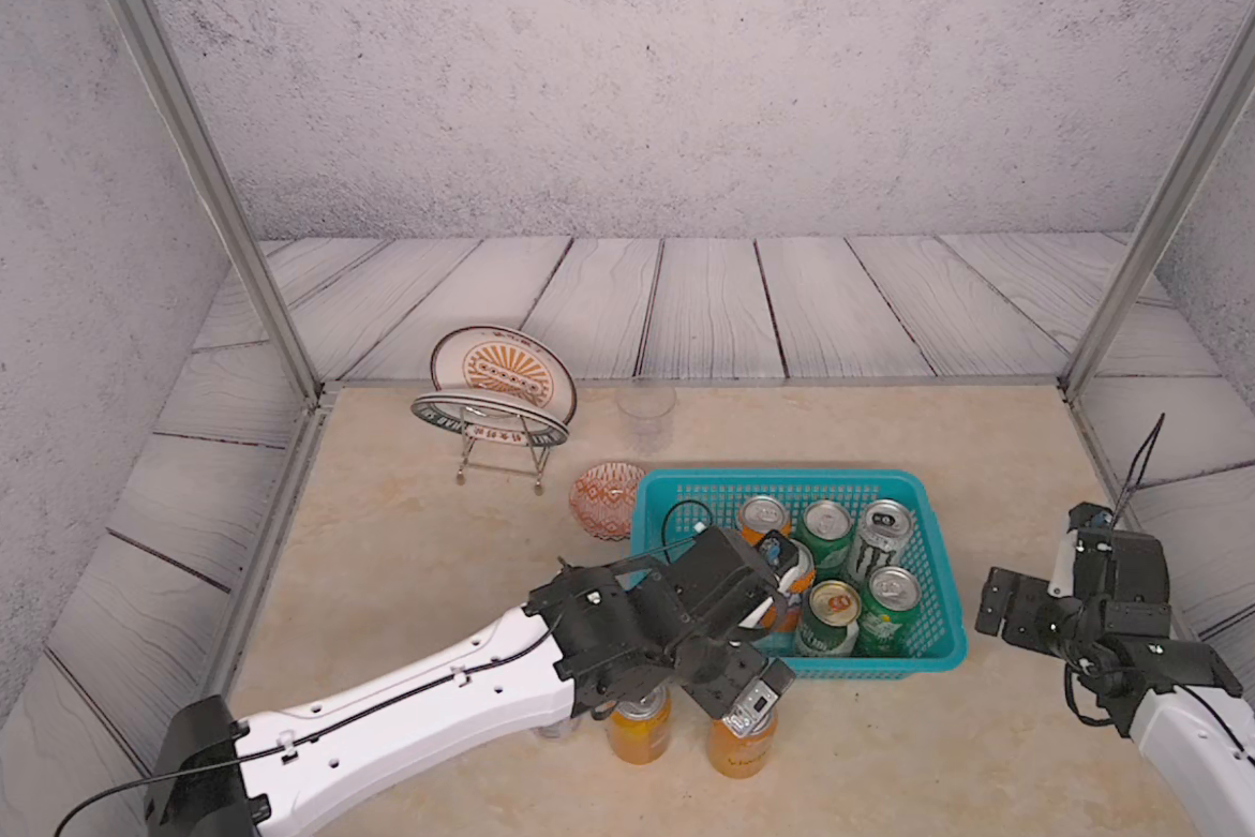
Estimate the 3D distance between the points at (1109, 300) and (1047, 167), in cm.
25.2
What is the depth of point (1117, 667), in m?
0.590
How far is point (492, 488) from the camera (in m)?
1.117
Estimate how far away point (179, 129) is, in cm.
92.8
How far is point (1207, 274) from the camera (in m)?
0.982
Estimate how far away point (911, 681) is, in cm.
91.8
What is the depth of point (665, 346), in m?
1.219
